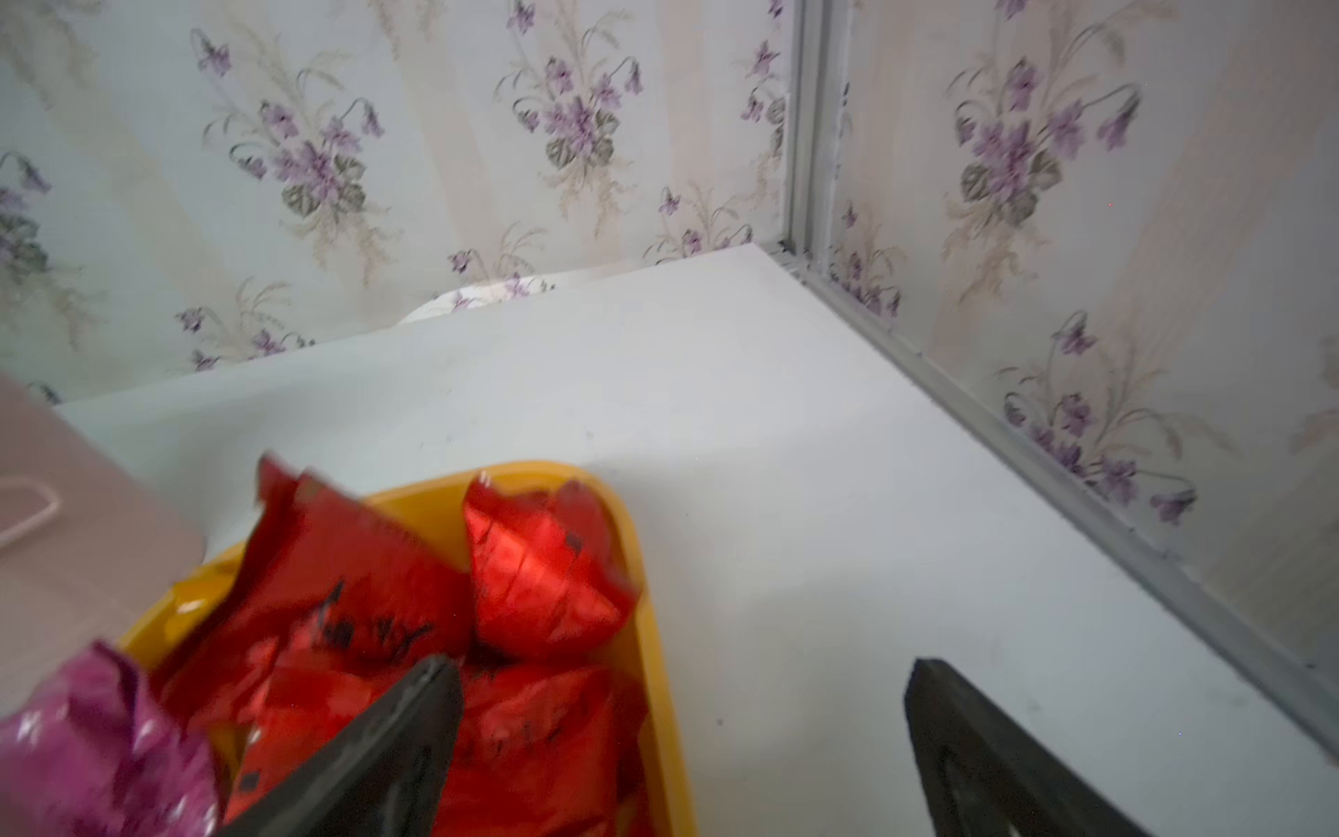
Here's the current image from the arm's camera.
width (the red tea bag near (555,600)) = 4 cm
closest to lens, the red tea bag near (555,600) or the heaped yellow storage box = the red tea bag
